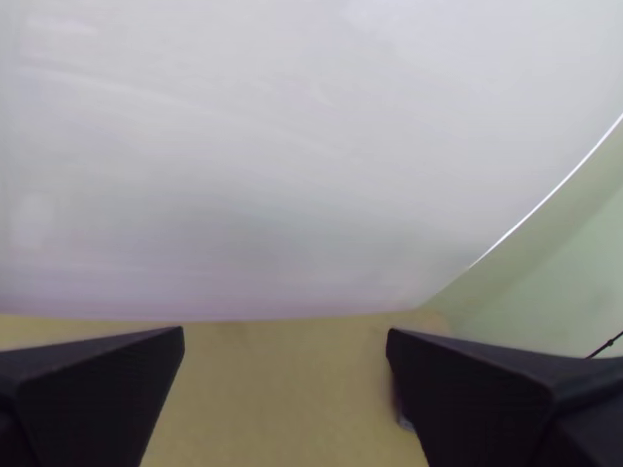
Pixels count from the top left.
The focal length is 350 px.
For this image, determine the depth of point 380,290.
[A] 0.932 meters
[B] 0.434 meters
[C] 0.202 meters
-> A
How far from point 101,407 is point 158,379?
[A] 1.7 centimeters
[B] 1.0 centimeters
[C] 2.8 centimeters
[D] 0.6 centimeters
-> C
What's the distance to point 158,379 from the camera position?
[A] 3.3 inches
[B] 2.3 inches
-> A
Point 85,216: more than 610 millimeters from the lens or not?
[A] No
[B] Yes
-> A
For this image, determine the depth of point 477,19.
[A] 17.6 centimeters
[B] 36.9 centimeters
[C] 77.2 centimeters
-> B
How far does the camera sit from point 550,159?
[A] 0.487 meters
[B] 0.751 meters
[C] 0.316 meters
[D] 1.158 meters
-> B
